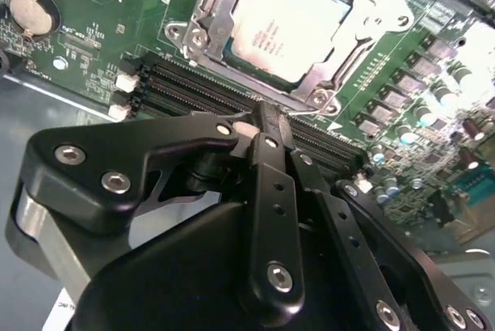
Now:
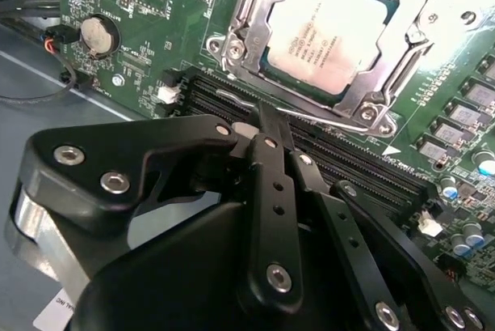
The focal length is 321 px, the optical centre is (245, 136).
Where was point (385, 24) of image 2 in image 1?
[340, 23]
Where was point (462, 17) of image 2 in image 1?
[398, 19]
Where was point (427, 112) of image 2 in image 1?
[365, 95]
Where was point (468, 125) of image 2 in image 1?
[396, 106]
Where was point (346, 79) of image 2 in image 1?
[304, 69]
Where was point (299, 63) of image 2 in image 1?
[261, 54]
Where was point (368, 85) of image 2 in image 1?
[322, 74]
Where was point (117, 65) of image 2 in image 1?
[58, 46]
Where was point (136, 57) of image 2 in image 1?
[82, 40]
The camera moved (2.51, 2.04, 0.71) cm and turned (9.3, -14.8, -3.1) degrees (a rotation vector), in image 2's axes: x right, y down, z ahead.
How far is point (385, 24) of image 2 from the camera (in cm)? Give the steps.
Same point in image 1: (340, 23)
Lens distortion: small
Corrected for the turn = (340, 23) rotated by (-9.3, 14.8, 3.1) degrees = (439, 77)
Shift in x = 439 - 385 = 54 px
Pixels from centre = 439 - 245 = 194 px
Depth = (focal length * move right - pixels from centre * move ahead) / shift = (321 * 2.51 - 194 * 0.71) / 54 = (805.71 - 137.74) / 54 = 667.97 / 54 = 12.4 cm
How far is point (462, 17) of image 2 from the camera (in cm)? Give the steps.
Same point in image 1: (398, 19)
Lens distortion: small
Corrected for the turn = (398, 19) rotated by (-9.3, 14.8, 3.1) degrees = (512, 72)
Shift in y = 72 - 17 = 55 px
Pixels from centre = 72 - 136 = -64 px
Depth = (focal length * move down - pixels from centre * move ahead) / shift = (321 * 2.04 - (-64) * 0.71) / 55 = (654.84 - (-45.44)) / 55 = 700.28 / 55 = 12.7 cm
